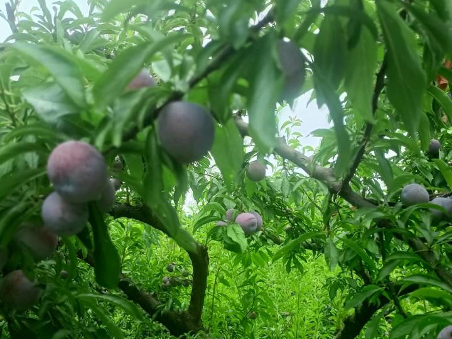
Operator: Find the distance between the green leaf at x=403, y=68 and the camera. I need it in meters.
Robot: about 0.61 m
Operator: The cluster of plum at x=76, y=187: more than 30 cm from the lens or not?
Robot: yep
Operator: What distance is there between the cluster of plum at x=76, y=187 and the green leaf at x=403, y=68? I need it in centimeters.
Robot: about 27 cm
